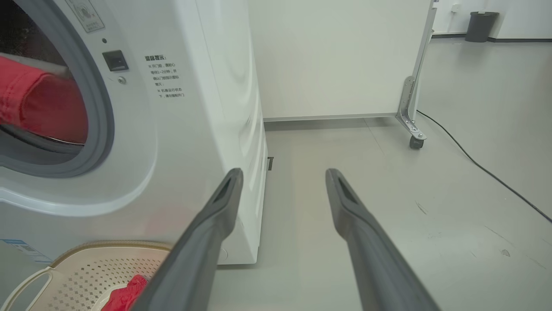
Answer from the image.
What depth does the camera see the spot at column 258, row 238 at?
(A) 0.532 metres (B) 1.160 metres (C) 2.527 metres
A
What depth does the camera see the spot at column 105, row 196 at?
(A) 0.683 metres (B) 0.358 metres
B
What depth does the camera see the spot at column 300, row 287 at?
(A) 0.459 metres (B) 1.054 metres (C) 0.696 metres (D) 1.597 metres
A
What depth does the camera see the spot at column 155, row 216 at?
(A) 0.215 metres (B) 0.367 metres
B
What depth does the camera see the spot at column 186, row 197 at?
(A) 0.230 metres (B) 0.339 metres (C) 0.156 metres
B
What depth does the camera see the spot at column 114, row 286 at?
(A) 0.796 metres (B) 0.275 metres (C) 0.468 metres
C
